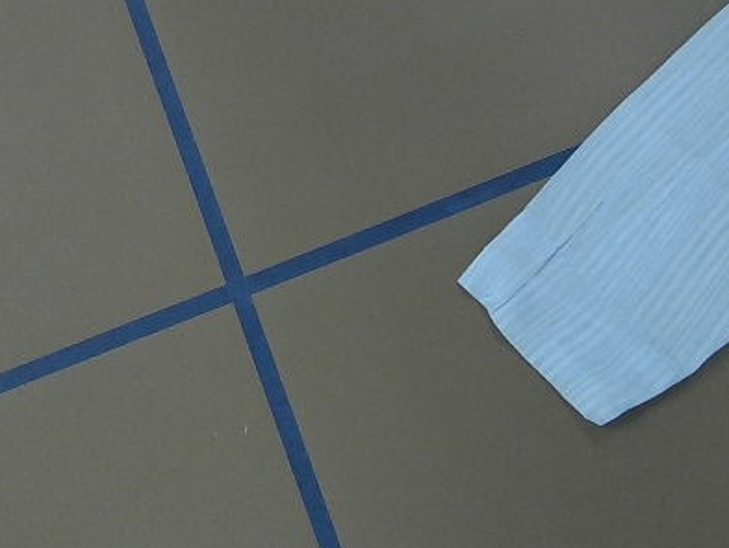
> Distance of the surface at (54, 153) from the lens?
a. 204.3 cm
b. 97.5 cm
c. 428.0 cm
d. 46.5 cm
d. 46.5 cm
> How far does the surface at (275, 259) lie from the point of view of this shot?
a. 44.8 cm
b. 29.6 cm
a. 44.8 cm
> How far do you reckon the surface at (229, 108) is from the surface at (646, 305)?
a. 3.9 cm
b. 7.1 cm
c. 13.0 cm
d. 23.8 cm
d. 23.8 cm
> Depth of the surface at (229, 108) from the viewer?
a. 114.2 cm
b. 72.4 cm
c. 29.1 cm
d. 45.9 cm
d. 45.9 cm
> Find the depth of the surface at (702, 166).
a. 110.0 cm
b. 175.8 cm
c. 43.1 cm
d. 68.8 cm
c. 43.1 cm
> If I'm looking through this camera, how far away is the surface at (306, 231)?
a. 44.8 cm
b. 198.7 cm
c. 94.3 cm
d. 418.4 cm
a. 44.8 cm
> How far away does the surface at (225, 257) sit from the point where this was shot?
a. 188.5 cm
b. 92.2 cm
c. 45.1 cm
c. 45.1 cm
